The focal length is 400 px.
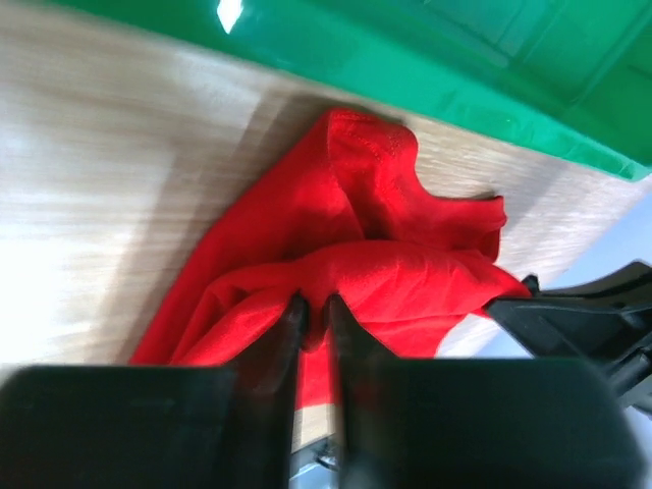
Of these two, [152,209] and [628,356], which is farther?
[628,356]

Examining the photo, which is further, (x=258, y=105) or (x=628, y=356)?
(x=628, y=356)

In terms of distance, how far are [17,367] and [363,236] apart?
0.157 metres

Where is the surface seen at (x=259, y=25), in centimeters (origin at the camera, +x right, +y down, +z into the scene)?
(-1.0, -3.3, 5.9)

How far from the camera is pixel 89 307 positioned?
0.162 meters

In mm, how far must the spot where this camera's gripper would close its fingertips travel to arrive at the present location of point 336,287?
8

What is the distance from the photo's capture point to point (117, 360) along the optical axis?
0.197 metres

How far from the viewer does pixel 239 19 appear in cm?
5.7

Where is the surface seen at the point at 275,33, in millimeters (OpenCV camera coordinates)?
(-8, -33, 61)

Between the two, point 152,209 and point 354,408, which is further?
point 152,209

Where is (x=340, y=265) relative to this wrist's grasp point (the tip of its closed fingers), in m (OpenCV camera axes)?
(0.009, -0.011, 0.006)

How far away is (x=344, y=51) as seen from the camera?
70mm

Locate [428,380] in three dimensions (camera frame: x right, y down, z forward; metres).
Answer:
(0.009, 0.012, 0.034)

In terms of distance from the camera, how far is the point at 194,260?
0.546ft

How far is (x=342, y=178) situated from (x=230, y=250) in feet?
0.187

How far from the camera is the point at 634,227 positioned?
62.4cm

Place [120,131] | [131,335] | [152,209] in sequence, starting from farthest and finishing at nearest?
[131,335]
[152,209]
[120,131]

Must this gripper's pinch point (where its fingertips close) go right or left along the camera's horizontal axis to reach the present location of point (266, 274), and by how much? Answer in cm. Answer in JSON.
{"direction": "left", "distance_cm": 2.0}

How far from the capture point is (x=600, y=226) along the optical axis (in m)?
0.563

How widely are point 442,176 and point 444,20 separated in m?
0.101

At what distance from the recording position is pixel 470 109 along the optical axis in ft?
0.323

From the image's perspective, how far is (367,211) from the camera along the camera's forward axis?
0.195m

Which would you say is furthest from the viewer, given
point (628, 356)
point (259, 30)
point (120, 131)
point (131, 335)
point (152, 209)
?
point (628, 356)

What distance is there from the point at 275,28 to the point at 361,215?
0.138 meters

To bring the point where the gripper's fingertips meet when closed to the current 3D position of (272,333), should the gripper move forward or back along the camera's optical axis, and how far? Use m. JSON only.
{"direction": "back", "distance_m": 0.050}

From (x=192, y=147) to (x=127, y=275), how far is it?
0.206ft
